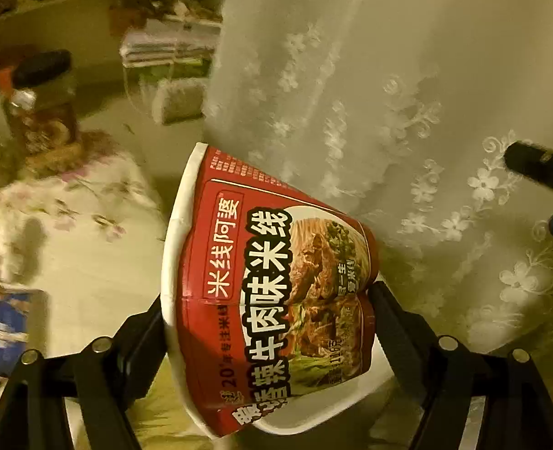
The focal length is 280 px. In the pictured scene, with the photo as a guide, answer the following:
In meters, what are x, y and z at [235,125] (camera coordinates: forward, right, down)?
(0.515, -0.079, -0.192)

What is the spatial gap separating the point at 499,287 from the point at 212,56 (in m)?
0.91

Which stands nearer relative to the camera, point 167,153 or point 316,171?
point 316,171

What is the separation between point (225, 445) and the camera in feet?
0.64

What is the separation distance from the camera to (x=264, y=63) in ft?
1.36

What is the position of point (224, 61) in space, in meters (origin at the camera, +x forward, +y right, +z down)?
(0.429, -0.093, -0.287)

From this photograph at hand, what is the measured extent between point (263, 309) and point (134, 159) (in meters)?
0.39

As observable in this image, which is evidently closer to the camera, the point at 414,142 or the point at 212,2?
the point at 414,142

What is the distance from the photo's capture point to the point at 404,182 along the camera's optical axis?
323 mm

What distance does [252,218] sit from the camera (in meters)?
0.10

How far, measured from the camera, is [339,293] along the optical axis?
103 mm

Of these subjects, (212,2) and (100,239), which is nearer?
(100,239)

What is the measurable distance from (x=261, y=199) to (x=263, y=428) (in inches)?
8.89

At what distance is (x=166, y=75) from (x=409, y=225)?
0.79 meters

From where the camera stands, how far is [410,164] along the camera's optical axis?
0.30m

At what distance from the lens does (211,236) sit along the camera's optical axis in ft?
0.30

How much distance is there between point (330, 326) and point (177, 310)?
0.06 meters

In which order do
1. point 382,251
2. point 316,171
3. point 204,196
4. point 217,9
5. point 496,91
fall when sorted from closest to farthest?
point 204,196, point 496,91, point 316,171, point 382,251, point 217,9

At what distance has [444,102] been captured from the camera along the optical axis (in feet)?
0.76

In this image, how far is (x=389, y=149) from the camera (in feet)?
0.96

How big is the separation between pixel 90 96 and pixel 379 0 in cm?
113.6

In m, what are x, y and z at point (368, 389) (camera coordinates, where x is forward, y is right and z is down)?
(0.250, 0.097, 0.175)

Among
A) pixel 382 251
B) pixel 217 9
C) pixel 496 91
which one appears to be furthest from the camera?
pixel 217 9
